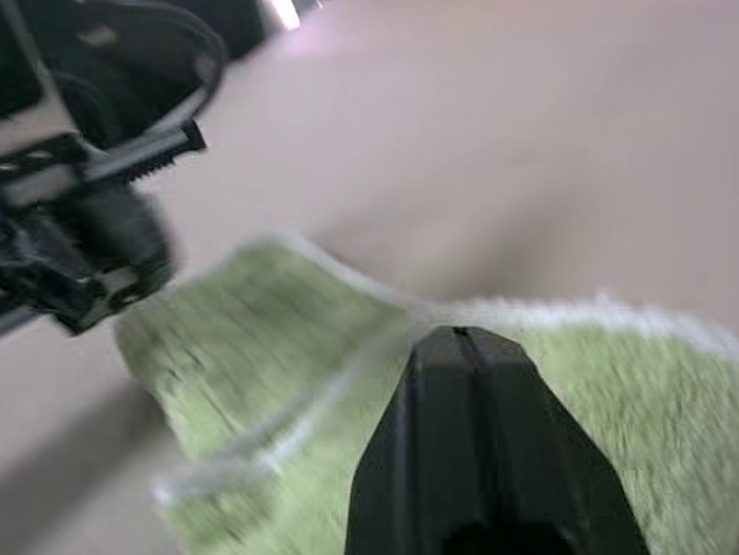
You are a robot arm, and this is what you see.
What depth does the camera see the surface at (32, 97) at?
19.3 cm.

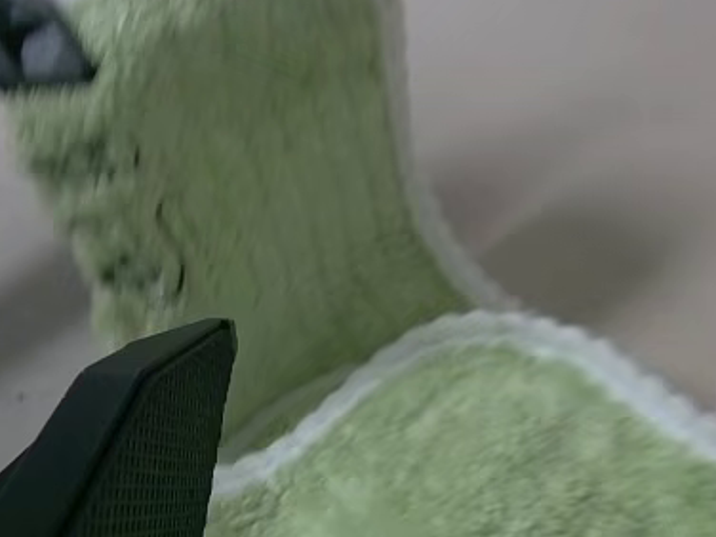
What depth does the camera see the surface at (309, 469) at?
19.9 cm.

